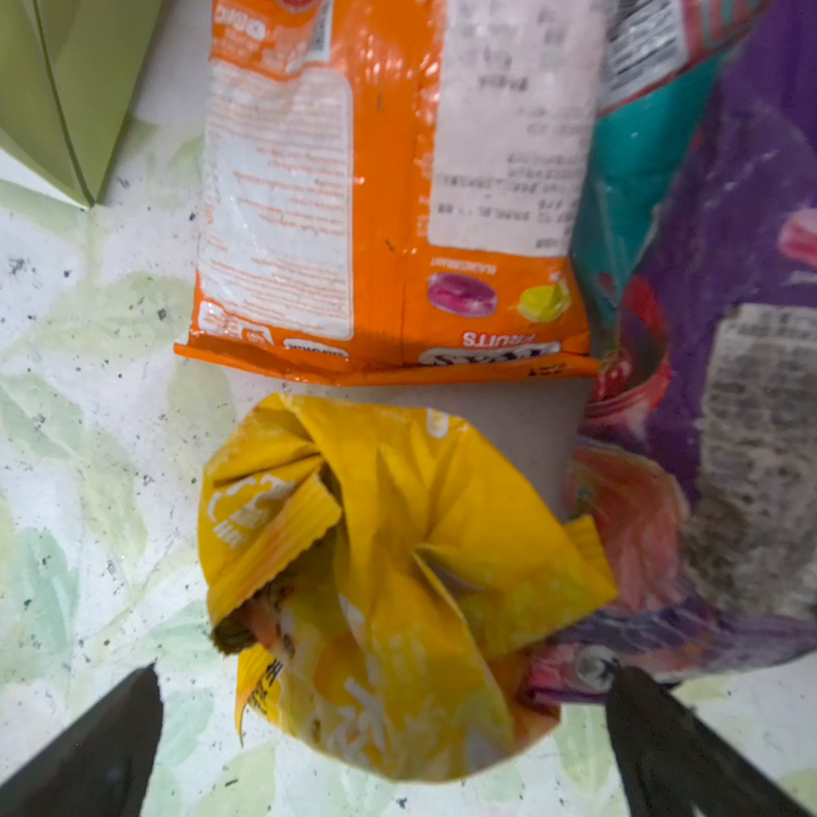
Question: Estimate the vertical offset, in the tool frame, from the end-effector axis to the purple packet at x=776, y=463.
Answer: 0.042 metres up

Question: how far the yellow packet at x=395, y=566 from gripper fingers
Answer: 0.029 metres

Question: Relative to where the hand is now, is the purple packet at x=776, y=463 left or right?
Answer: right

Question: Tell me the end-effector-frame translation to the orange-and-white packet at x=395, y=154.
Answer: 0.004 metres to the right / 0.093 metres up / 0.056 metres forward

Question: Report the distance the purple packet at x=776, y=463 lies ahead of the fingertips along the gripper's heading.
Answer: 0.016 metres

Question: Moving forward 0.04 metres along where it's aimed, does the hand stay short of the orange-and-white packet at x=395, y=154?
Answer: yes

